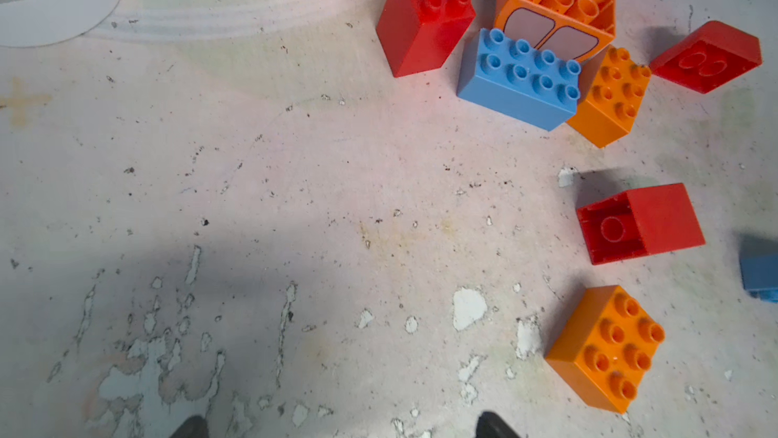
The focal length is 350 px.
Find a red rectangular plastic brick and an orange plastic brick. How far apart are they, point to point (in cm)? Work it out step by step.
Red rectangular plastic brick: pixel (644, 221), depth ≈ 17.6 cm
Orange plastic brick: pixel (610, 339), depth ≈ 16.6 cm
Gap in the image plane ≈ 5.8 cm
Depth gap = 17.6 - 16.6 = 1.0 cm
Distance = √(gap in the image plane² + depth gap²) = √(5.8² + 1.0²) = 5.9 cm
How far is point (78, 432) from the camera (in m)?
0.134
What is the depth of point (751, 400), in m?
0.202
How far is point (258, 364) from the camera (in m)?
0.153
